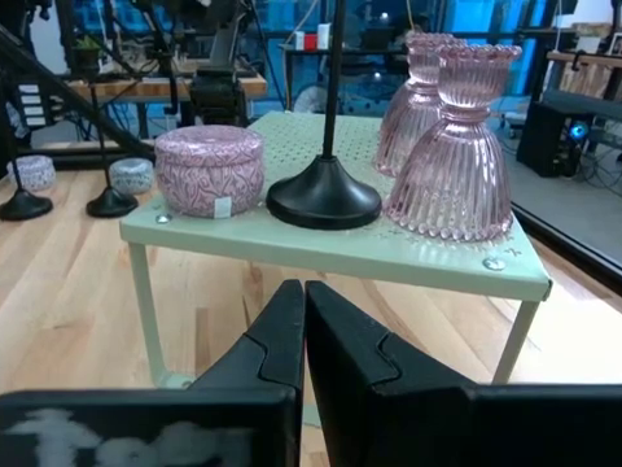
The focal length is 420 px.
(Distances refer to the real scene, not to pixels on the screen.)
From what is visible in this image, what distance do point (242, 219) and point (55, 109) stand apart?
178.4 cm

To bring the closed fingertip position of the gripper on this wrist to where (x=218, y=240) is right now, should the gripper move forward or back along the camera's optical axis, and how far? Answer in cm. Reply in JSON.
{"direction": "forward", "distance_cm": 10.7}

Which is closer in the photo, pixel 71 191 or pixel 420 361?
pixel 420 361

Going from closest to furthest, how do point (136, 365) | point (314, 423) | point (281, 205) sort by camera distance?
1. point (281, 205)
2. point (314, 423)
3. point (136, 365)

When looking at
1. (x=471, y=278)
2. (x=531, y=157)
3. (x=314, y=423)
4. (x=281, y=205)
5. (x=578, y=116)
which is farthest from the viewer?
(x=531, y=157)

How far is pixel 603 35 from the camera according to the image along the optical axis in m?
3.33

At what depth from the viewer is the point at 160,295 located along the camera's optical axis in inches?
15.46

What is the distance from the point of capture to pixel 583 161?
3293 millimetres

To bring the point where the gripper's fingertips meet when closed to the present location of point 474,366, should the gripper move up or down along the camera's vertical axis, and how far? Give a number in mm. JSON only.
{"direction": "down", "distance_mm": 83}

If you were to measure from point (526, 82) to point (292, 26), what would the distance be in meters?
2.34

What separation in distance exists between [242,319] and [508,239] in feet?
0.75

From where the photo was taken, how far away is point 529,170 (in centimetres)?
342.3

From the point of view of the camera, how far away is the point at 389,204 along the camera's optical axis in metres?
0.25

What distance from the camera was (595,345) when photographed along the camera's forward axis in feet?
1.20

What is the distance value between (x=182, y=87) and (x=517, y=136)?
3.31m

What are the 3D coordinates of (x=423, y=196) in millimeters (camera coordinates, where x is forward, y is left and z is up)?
(228, -58, 19)

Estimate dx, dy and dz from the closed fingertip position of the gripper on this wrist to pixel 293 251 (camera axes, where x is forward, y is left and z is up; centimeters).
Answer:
(10.0, 1.0, 1.0)

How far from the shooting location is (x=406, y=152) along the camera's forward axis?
0.32 metres

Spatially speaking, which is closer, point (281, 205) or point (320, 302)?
point (320, 302)

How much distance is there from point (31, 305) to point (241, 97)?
1.578 feet

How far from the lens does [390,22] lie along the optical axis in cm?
436.4

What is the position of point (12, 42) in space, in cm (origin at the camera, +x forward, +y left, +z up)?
(58.7, 44.4, 28.5)

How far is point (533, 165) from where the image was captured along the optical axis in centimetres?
338.2

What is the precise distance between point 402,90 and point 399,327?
194 millimetres

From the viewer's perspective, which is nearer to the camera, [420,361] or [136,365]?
[420,361]

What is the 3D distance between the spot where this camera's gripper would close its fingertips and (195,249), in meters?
0.13

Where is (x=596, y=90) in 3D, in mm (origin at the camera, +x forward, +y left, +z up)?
(3304, -2099, 1057)
